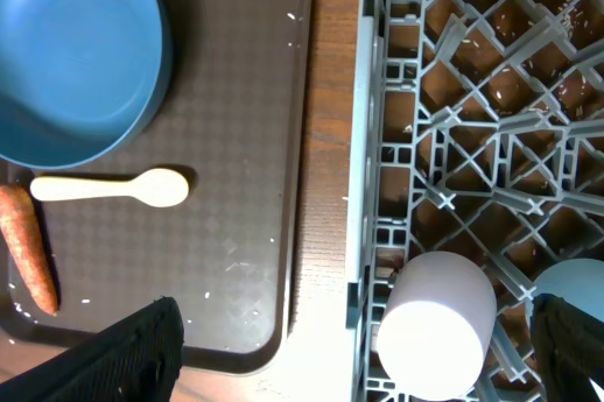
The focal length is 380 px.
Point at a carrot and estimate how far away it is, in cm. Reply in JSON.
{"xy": [14, 211], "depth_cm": 33.6}
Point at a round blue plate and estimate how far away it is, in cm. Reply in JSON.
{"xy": [76, 39], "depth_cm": 33.9}
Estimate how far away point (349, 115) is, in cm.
32.2
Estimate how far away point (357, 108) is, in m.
0.223
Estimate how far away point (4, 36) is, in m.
0.338
